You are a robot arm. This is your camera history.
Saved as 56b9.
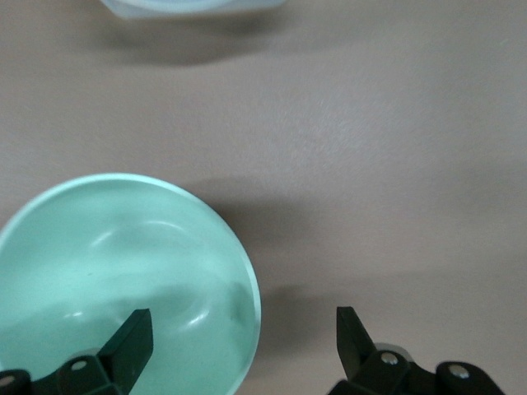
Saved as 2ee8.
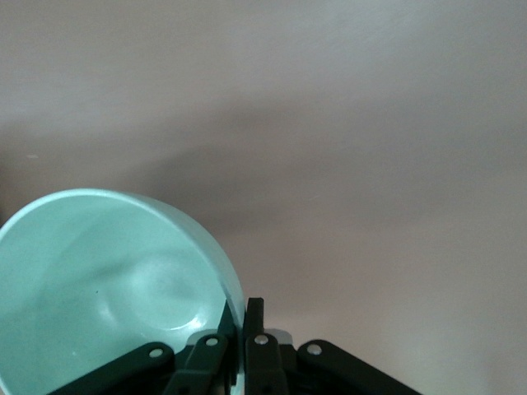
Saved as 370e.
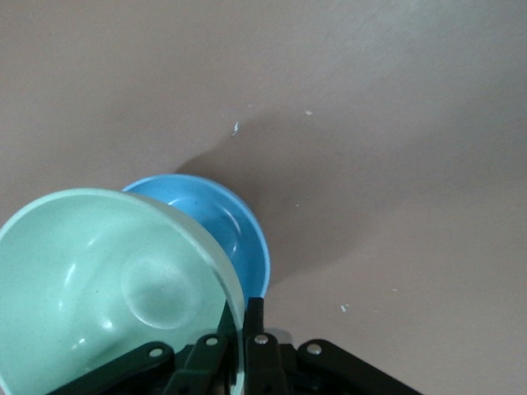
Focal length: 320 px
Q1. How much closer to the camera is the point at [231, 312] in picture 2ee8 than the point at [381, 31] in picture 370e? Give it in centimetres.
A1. 8.9 cm

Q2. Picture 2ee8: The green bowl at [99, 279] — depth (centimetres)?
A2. 18.8 cm

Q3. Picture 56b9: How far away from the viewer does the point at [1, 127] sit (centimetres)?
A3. 19.6 cm

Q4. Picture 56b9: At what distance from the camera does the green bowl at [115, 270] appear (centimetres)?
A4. 19.9 cm

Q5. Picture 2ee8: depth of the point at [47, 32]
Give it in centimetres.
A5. 31.5 cm

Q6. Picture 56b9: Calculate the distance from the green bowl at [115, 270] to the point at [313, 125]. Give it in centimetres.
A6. 15.4 cm

